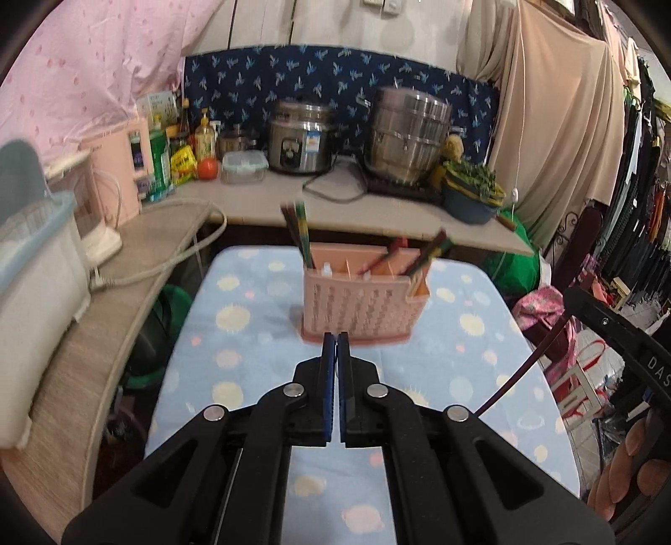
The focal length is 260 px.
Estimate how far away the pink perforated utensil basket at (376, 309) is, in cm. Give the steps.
Physical size ≈ 18.0 cm
Opposite edges: (303, 292), (429, 297)
Apparent size = √((429 − 303)² + (297 − 292)²) = 126 px
Depth = focal length × physical size / apparent size = 260 × 18.0 / 126 = 37.1 cm
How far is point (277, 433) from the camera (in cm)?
5.9
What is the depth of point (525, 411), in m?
0.311
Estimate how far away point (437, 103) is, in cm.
62.9
